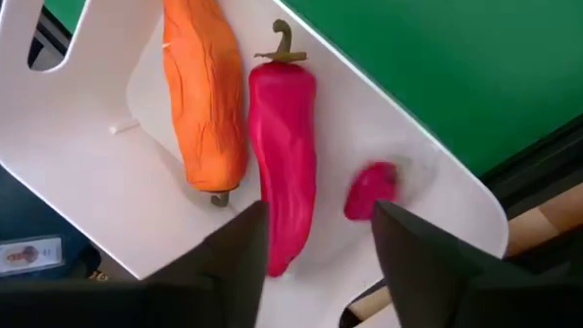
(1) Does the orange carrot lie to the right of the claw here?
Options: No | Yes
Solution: No
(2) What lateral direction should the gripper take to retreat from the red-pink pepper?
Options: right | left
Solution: right
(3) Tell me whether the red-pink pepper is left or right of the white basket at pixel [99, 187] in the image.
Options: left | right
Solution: right
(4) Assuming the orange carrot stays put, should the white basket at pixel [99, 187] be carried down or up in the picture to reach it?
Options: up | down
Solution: up
